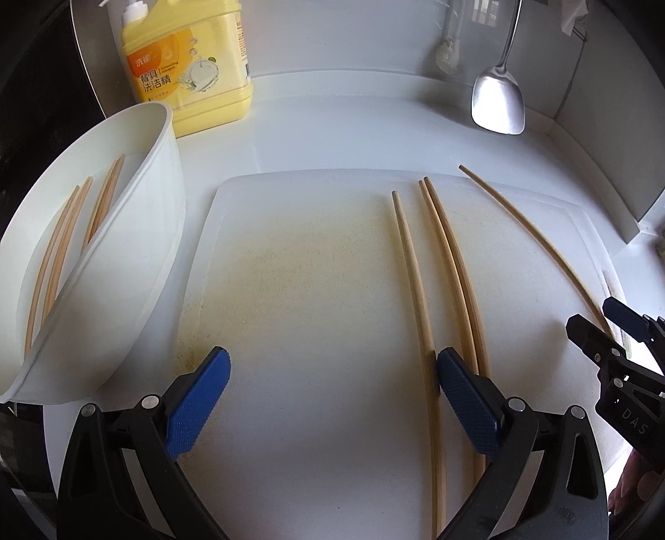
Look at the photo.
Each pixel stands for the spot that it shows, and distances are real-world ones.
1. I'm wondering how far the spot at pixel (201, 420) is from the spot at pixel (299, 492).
That's roughly 2.2in.
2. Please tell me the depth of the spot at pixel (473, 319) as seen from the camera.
4.7in.
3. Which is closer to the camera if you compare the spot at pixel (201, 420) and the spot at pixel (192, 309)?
The spot at pixel (201, 420), I think.
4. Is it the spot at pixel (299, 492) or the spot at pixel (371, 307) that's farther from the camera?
The farther one is the spot at pixel (371, 307).
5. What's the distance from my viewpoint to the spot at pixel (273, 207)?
I'd estimate 6.3in.
